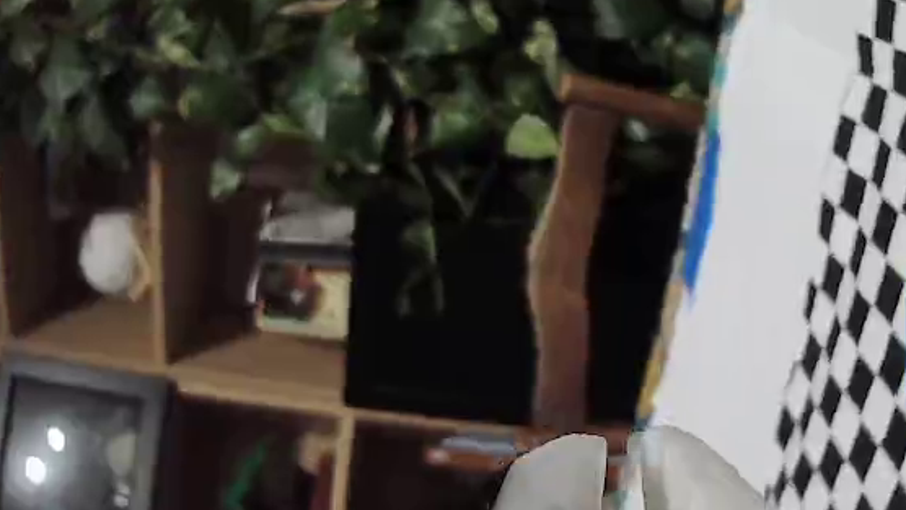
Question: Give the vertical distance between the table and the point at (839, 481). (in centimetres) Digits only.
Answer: 0.0

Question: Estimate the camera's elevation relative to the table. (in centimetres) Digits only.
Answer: 17.4

